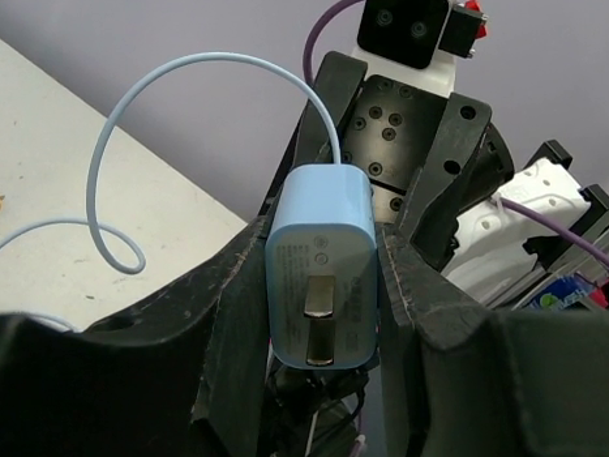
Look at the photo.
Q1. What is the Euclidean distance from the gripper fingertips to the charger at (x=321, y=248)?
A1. approx 1.1 in

